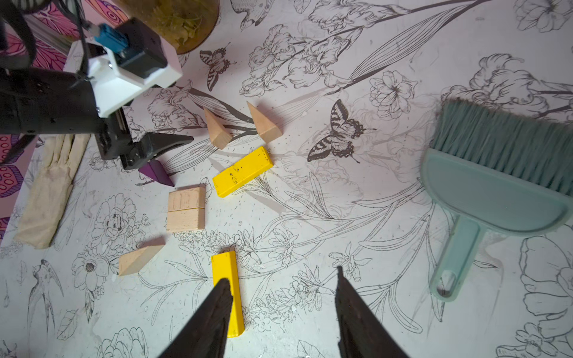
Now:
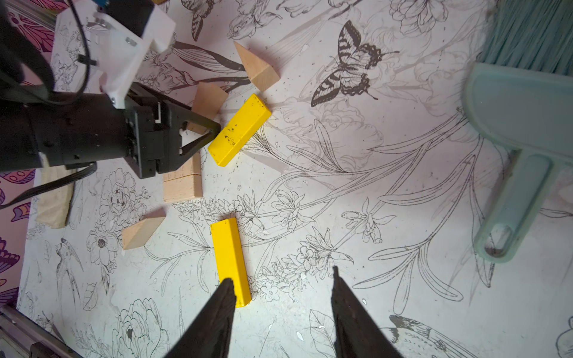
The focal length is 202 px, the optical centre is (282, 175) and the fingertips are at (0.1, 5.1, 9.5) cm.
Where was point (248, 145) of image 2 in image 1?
[251, 186]
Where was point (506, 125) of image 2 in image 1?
[449, 195]
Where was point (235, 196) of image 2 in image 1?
[236, 231]
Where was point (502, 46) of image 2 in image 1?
[445, 139]
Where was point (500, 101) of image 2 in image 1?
[445, 178]
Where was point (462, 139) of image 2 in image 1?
[420, 202]
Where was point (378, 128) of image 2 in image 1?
[359, 186]
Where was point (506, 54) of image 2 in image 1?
[448, 145]
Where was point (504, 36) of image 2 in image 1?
[447, 132]
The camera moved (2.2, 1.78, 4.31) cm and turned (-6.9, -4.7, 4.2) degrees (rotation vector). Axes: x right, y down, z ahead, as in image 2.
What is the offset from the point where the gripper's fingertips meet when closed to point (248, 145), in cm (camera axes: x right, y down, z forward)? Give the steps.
Match in image 1: (251, 186)
Lens distortion: small
Without the rotation = (251, 186) rotated by (6.9, 4.7, -4.2) degrees = (268, 163)
Parallax in x = 268 - 248 = 20 px
Pixels from centre = 268 - 282 = -14 px
Depth = (focal length · move right - pixels from centre · move ahead) / parallax = (202 · 2.2 - (-14) · 4.31) / 20 = (444.4 - (-60.34)) / 20 = 504.74 / 20 = 25.2 cm
Right of the camera ≈ -4.2 cm
Down from the camera ≈ -3.5 cm
From the fingertips = (right, down, depth) - fingertips = (-4.2, -3.5, 25.2) - (0.1, 5.1, 9.5) = (-4.3, -8.6, 15.7) cm
Between the fingers? no
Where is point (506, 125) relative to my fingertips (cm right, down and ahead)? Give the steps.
Match in image 1: (449, 195)
Lens distortion: small, but non-square pixels can throw off triangulation
Depth ≈ 15.5 cm
Right of the camera ≈ 17.3 cm
Down from the camera ≈ -3.6 cm
From the fingertips = (right, down, depth) - fingertips = (17.3, -3.6, 15.5) - (0.1, 5.1, 9.5) = (17.2, -8.7, 6.0) cm
Between the fingers? no
